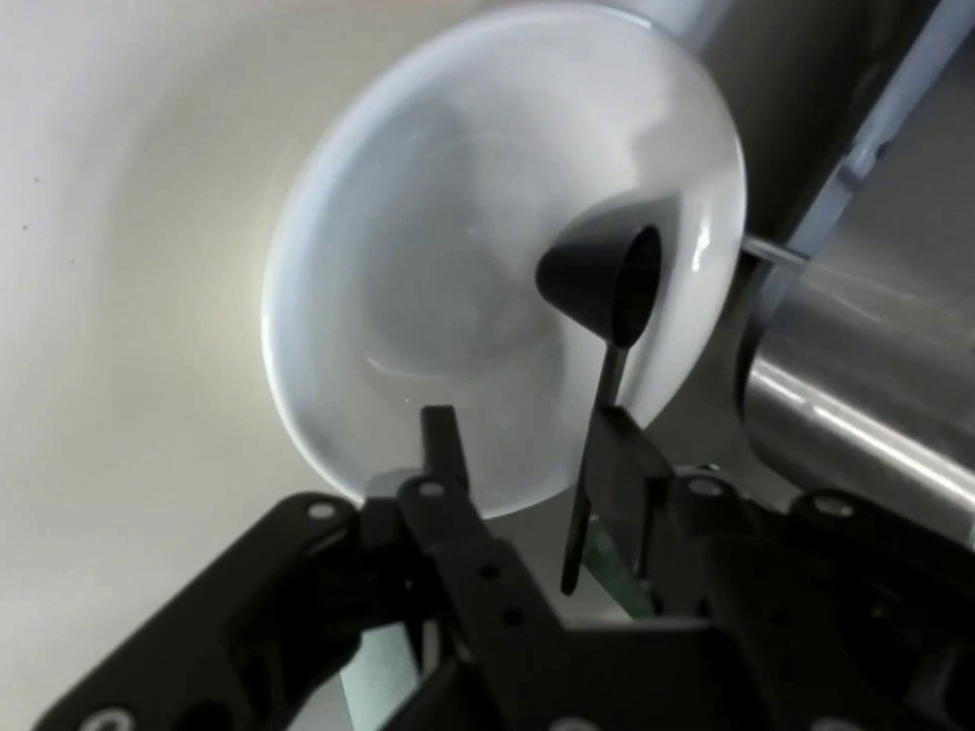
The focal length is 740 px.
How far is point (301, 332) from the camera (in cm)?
17.4
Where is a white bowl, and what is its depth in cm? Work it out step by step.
Location: (547, 118)
Opposite edges: (289, 430), (715, 89)
Size in pixels = sqrt((715 - 289)^2 + (430 - 89)^2) = 546 px
Physical size ≈ 13.8 cm
Depth = focal length * physical size / size in pixels = 740 * 13.8 / 546 = 18.7 cm
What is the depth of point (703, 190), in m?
0.21
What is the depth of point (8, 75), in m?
0.15
